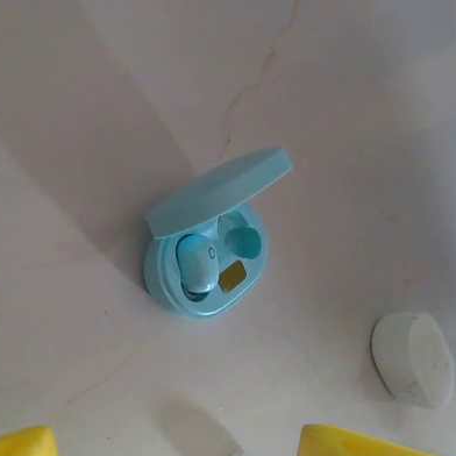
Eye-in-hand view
Q1. To hold on to the closed white oval case seen at [412, 358] with a single half-width crop, which side should I cut away, left or right?
A1. left

Q2. In a right-to-left scan of the image, is the closed white oval case seen at [412, 358] met after or before the midpoint?
A2. before

